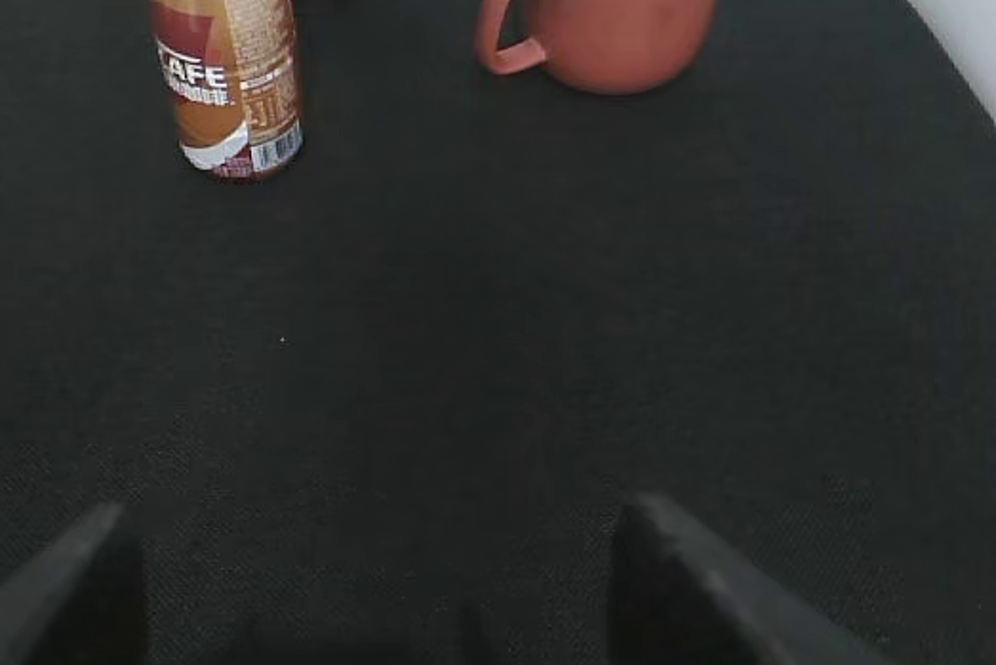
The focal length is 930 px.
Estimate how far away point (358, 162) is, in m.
0.393
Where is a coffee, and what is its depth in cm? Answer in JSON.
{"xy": [225, 71], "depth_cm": 35.7}
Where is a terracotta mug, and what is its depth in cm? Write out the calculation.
Pixel: (616, 14)
Edges: (478, 25), (709, 25)
Size in pixels = 709 - 478 = 231 px
Real size ~ 9.8 cm
Depth = focal length * real size / size in pixels = 930 * 9.8 / 231 = 39.5 cm
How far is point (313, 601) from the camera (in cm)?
27.1
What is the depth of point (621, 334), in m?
0.330
